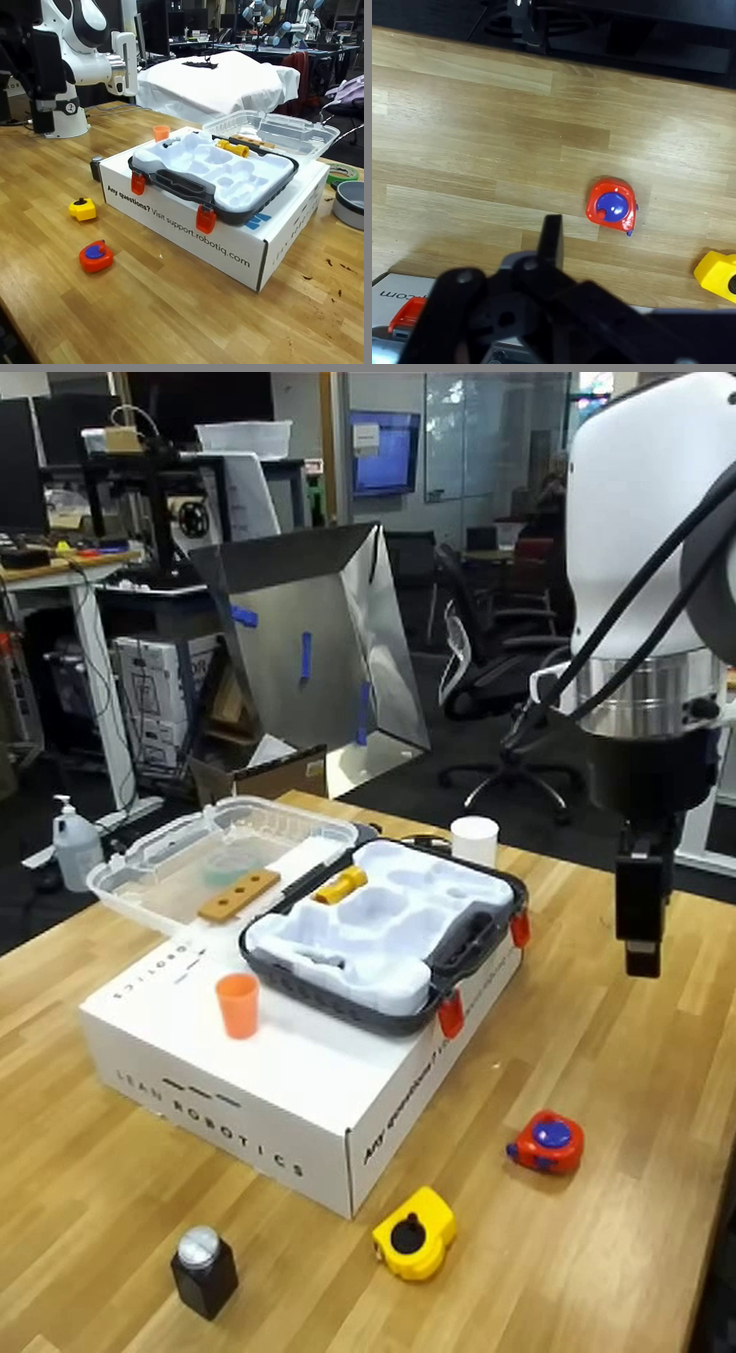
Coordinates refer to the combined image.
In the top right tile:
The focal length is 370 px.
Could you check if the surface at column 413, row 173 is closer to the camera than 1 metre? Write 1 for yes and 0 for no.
1
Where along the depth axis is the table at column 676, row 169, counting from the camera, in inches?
16.5 inches
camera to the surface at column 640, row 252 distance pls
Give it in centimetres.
44.5 centimetres
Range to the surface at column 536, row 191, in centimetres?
44.5 centimetres
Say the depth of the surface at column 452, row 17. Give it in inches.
45.0 inches
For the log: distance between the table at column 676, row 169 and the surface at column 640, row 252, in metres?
0.111 metres
